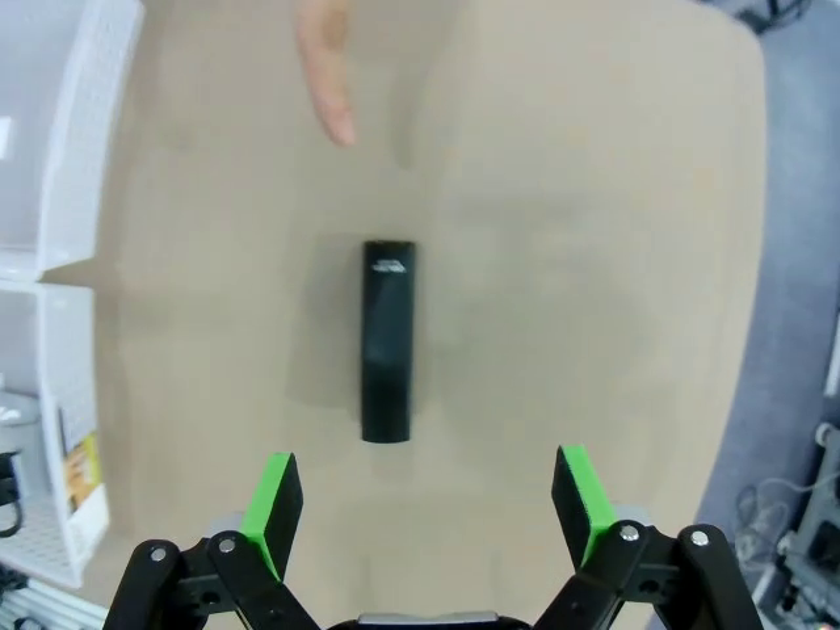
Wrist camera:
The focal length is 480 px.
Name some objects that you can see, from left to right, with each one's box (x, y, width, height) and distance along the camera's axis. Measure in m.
white plastic basket: [0, 0, 143, 281], 0.247 m
white plastic basket: [0, 281, 109, 307], 0.212 m

